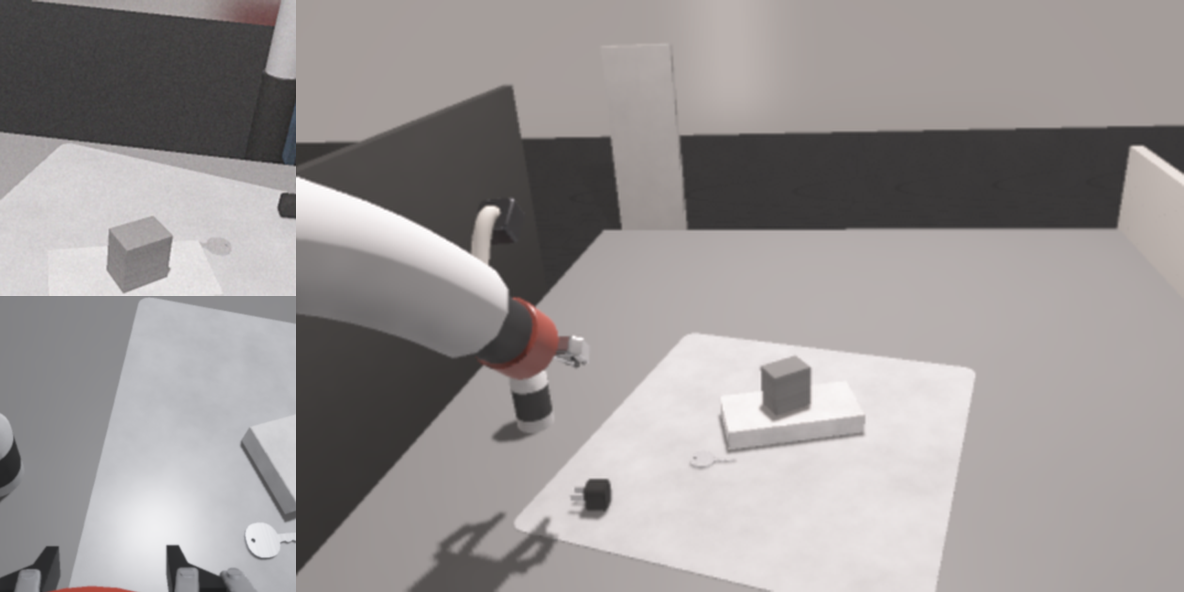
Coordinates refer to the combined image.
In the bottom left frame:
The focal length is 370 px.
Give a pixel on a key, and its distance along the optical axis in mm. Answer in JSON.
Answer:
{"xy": [267, 539], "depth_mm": 310}

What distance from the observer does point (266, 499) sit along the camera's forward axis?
33.3 cm

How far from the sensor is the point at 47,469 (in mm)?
321

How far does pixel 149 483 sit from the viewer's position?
32.6cm

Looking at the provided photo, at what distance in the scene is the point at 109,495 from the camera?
12.42 inches

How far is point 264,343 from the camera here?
0.436 m

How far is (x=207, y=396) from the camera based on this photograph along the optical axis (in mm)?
384

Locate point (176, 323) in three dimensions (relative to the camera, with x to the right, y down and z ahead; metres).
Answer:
(0.034, -0.144, 0.435)

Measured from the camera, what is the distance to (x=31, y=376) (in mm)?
370

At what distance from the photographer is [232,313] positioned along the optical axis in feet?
1.502
